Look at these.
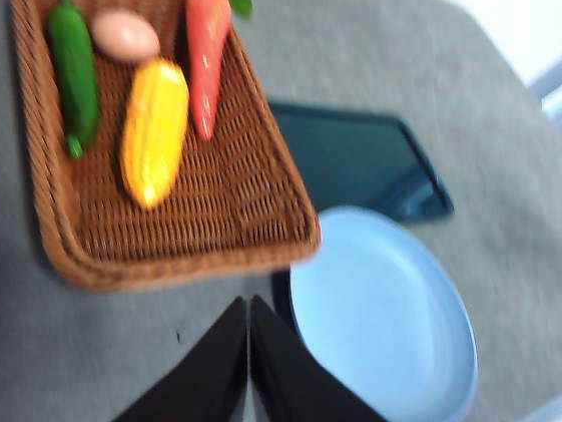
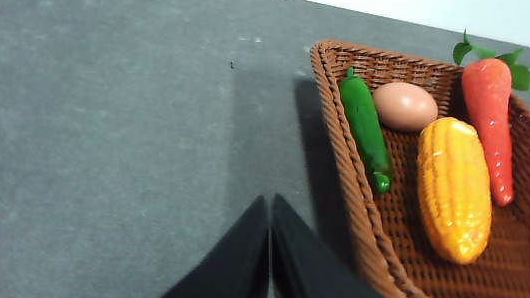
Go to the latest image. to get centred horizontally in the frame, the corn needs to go left.
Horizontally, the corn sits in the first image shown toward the left.
